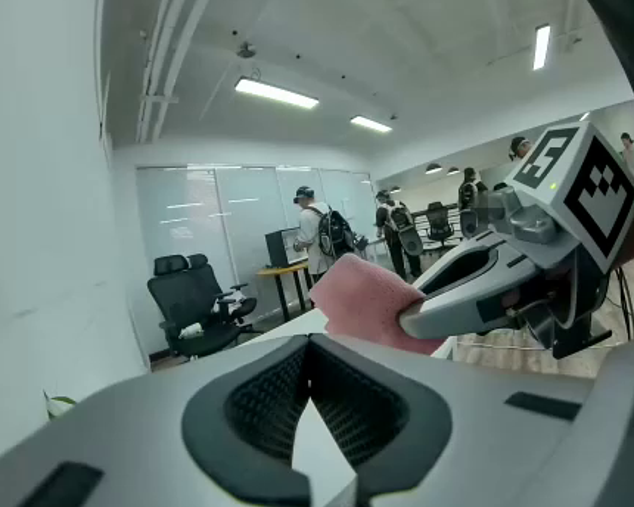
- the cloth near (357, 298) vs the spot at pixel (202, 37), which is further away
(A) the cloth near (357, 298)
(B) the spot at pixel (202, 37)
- (B)
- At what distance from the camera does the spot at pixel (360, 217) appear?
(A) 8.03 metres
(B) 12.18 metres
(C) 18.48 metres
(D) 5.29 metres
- (D)
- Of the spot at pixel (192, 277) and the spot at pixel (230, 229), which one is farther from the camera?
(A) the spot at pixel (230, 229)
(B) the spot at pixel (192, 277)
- (A)
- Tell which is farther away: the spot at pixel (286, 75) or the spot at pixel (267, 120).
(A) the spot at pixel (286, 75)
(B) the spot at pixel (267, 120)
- (B)
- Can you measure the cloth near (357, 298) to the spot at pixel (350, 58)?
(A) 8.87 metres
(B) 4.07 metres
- (B)
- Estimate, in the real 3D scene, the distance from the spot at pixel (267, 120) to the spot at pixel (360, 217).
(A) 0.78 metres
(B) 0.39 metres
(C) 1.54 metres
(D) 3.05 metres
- (D)
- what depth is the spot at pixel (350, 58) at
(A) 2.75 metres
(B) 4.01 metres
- (A)
